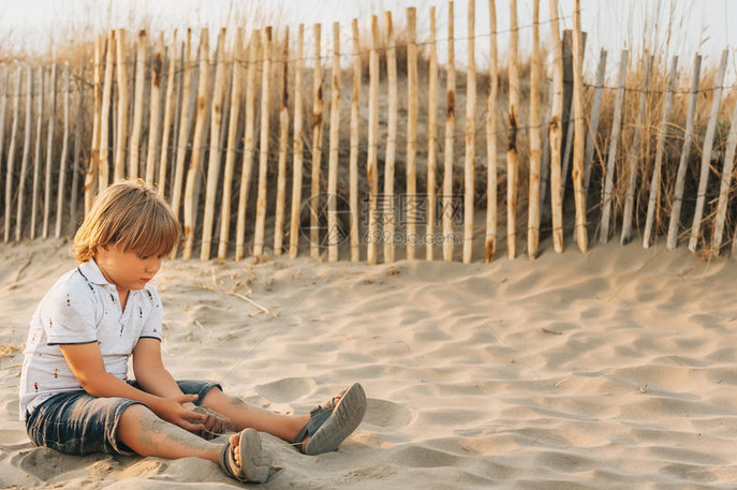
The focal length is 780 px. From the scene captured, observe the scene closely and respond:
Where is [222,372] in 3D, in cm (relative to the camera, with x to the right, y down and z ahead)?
(-64, 56, 346)

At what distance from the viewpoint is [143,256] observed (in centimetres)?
235

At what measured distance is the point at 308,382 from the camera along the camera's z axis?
3.26 m

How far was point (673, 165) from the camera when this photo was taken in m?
4.94

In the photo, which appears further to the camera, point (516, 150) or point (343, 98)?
point (343, 98)

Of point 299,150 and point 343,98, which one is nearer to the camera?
point 299,150

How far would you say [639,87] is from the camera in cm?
490

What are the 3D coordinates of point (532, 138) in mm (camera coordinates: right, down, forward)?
(1043, -675, 4940)

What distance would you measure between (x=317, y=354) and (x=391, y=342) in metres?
0.40

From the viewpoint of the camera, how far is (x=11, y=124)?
696 centimetres

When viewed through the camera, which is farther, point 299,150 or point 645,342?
point 299,150

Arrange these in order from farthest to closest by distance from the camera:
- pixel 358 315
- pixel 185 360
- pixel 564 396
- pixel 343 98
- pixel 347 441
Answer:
pixel 343 98 > pixel 358 315 > pixel 185 360 > pixel 564 396 > pixel 347 441

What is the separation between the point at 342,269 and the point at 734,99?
109 inches

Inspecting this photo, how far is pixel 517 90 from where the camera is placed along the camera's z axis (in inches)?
195

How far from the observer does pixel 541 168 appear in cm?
503

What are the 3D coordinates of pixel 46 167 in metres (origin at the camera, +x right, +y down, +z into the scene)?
(-2.65, -0.64, 6.49)

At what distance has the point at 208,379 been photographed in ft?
11.0

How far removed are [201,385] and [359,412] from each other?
1.84 feet

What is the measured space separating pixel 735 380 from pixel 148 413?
2378mm

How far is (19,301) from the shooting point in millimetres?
5249

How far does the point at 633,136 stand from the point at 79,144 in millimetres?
4442

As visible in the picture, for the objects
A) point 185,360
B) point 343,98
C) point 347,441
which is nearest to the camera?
point 347,441

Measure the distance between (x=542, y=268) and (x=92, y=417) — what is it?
322 cm
